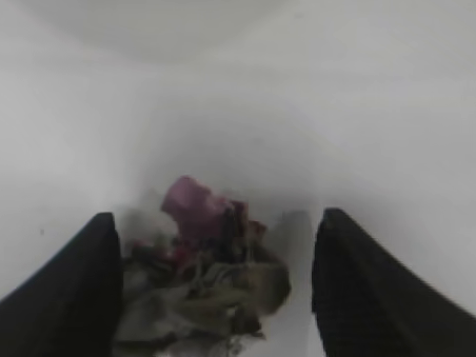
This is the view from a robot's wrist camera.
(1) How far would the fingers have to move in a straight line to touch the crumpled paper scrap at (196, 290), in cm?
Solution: Close to 1.5 centimetres.
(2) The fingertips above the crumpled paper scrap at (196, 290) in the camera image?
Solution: Yes.
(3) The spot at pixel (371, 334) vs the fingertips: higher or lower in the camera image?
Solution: In the camera image, the spot at pixel (371, 334) appears lower than the fingertips.
